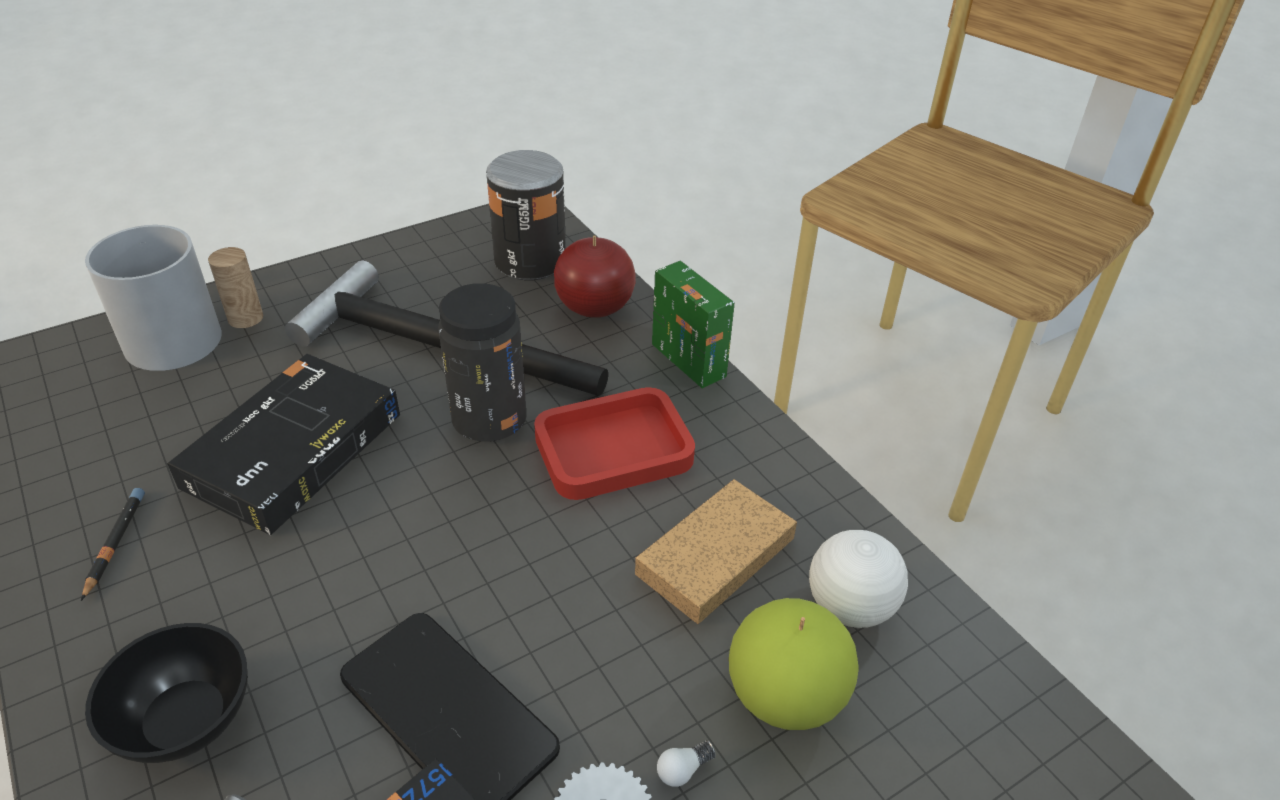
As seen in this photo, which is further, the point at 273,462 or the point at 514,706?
the point at 273,462

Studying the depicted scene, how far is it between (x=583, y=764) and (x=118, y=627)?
0.34m

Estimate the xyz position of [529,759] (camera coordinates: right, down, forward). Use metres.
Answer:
(-0.068, 0.220, 0.596)

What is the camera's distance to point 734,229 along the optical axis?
2352mm

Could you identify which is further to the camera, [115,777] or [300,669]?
[300,669]

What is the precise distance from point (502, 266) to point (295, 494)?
0.34m

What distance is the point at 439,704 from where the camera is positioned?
62.2 centimetres

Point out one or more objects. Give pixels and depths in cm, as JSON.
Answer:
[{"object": "box", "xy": [692, 323], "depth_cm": 83.8}, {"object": "pen", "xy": [112, 540], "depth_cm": 71.5}]

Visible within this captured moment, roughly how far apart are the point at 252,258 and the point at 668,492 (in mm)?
1743

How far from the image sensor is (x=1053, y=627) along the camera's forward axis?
151.7cm

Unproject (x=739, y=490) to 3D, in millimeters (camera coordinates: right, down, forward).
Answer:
(77, 70, 750)

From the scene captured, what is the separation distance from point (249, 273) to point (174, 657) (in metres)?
0.39

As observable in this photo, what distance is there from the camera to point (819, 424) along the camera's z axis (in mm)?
1848

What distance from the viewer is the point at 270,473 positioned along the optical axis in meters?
0.74

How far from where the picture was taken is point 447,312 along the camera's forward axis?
740 millimetres

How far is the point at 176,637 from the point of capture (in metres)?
0.63

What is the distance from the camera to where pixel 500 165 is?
36.85 inches
